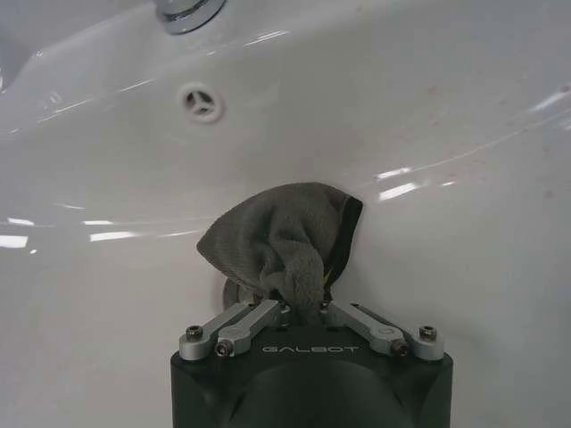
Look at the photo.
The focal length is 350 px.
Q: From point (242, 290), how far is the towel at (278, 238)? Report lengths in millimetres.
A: 65
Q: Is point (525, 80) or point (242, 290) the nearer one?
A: point (525, 80)
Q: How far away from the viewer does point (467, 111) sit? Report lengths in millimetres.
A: 197
